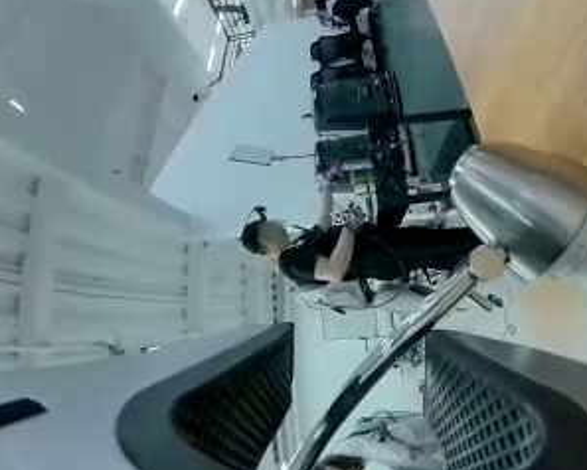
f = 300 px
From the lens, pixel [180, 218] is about 297 centimeters away.
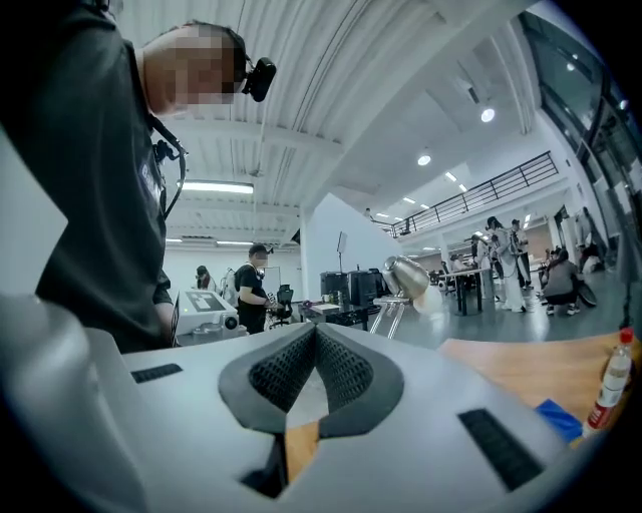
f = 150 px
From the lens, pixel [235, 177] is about 214 centimeters away.
